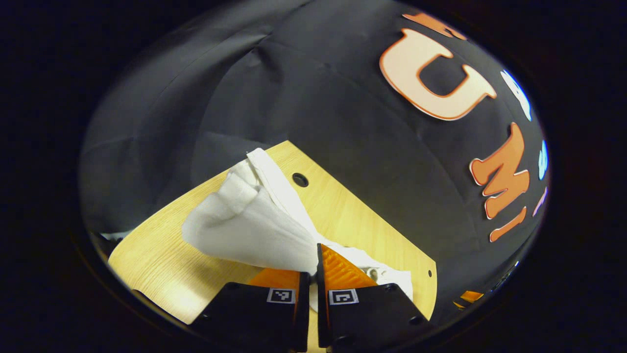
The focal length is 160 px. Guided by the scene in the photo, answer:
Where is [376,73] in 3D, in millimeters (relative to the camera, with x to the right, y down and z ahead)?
(175, -334, 310)

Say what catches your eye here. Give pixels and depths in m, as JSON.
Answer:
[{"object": "wooden table", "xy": [352, 215], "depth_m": 0.498}]

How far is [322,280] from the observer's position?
77 mm

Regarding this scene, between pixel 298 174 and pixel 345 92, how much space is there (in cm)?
32.0

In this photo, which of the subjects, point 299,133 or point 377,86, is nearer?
point 377,86

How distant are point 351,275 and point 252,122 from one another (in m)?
0.529

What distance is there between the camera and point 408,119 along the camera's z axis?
1.169 feet

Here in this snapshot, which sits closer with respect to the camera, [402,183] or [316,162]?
[402,183]

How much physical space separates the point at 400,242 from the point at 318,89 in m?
0.733

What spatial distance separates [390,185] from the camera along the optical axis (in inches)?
20.12

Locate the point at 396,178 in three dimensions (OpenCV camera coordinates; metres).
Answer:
(0.286, -0.005, 0.487)

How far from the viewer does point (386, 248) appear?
1.551 ft

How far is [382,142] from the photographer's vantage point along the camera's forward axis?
1.433ft

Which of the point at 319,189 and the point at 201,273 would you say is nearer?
the point at 201,273

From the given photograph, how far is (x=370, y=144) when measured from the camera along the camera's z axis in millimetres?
460

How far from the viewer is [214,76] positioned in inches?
10.50

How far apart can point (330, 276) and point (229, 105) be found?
0.516 metres

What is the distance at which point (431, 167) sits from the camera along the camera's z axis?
1.317ft
